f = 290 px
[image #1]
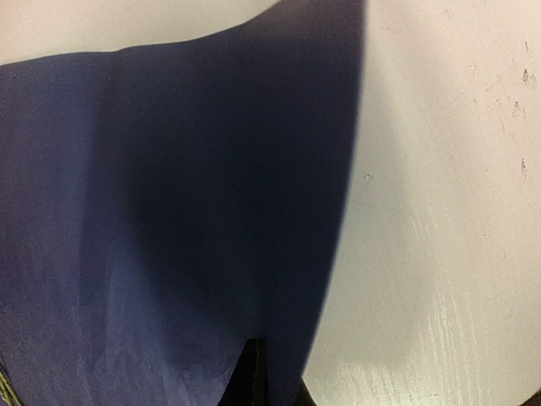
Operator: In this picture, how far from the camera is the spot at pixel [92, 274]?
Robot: Approximately 4.4 inches.
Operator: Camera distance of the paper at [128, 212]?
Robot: Approximately 4.1 inches.
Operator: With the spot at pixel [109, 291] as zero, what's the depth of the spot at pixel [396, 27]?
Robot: Approximately -1.3 inches.
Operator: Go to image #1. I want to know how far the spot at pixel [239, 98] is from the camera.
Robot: Approximately 3.6 inches.
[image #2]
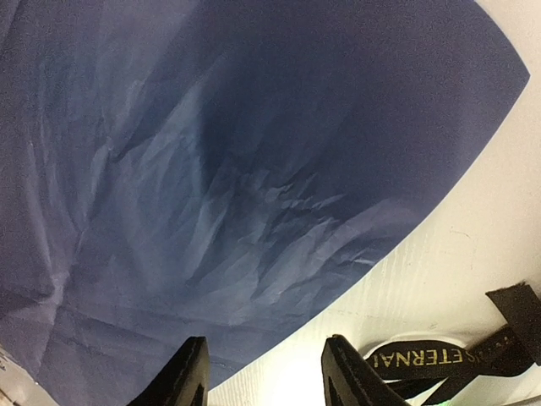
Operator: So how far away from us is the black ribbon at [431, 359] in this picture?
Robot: Approximately 5.4 inches.
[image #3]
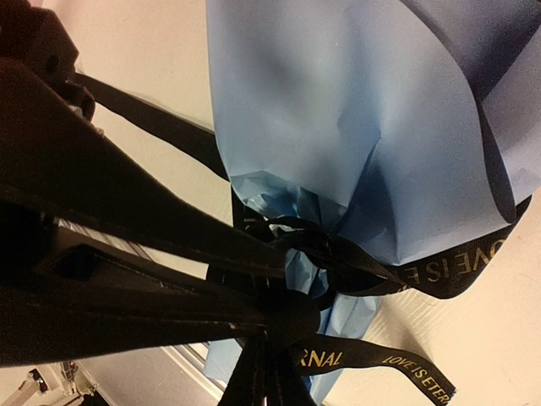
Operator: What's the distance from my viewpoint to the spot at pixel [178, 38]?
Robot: Approximately 8.5 inches.
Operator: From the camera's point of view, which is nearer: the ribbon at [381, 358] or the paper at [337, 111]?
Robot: The paper.
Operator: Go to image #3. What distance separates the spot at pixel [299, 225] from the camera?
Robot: Approximately 5.7 inches.
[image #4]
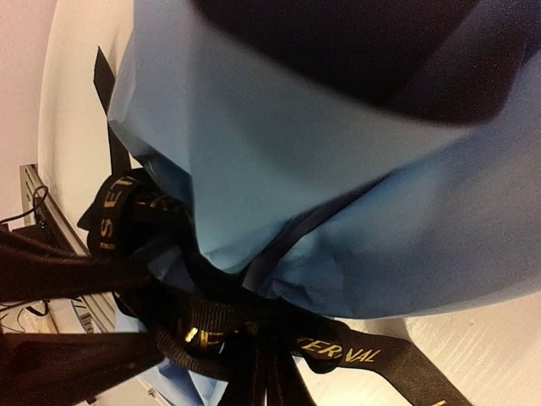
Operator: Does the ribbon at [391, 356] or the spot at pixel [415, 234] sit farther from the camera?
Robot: The ribbon at [391, 356].
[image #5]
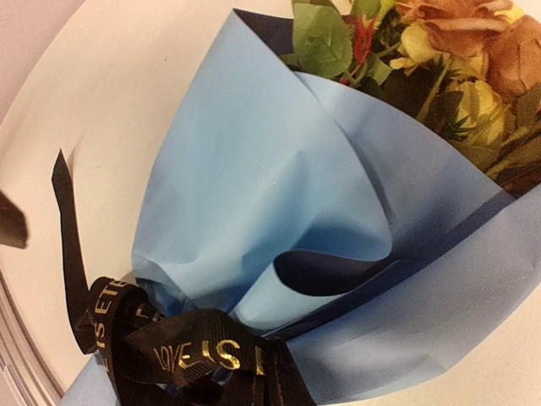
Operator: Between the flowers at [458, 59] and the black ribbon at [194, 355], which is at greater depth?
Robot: The flowers.
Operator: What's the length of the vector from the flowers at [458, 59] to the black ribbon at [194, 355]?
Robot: Approximately 6.3 inches.
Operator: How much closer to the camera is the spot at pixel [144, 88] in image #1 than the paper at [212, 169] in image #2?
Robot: 1.3 inches.
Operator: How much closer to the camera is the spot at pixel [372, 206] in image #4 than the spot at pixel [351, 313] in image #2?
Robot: 2.5 inches.
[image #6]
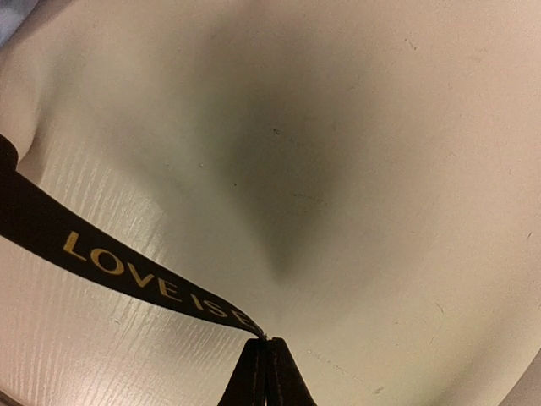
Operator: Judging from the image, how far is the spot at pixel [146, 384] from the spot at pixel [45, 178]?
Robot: Approximately 4.3 inches.
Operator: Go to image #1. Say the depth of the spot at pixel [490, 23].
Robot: Approximately 2.7 inches.
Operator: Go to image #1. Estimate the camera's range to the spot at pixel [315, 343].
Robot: Approximately 3.7 inches.
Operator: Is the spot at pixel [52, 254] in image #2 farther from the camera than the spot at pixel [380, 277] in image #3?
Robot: Yep.
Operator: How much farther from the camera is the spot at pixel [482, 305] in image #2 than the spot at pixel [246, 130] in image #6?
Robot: 1.1 inches.
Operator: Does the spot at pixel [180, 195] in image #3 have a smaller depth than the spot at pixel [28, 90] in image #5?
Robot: Yep.
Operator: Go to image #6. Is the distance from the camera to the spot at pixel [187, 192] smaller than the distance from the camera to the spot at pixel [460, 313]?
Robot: Yep.
